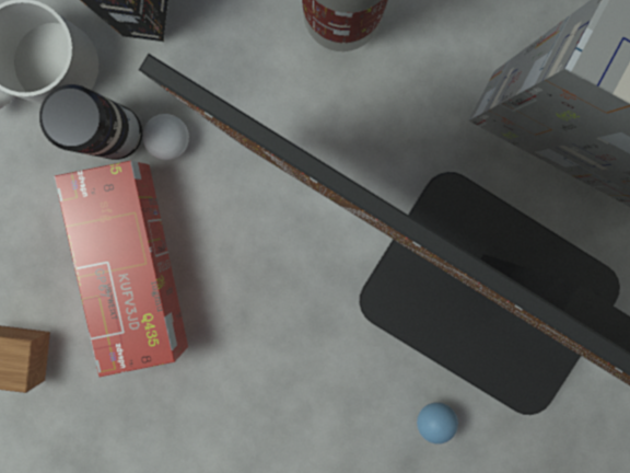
Q1. What depth does the camera see the cube at (11,358) at?
A1. The depth is 693 millimeters.

Q2. Estimate depth: the monitor at (473,319).
A2. It's about 729 millimeters away.

Q3. whats closer to the camera the can at (89,123) or the ball at (438,423)
A3. The can, it seems.

Q4. What depth does the camera see pixel (455,227) at?
A4. About 725 millimeters.

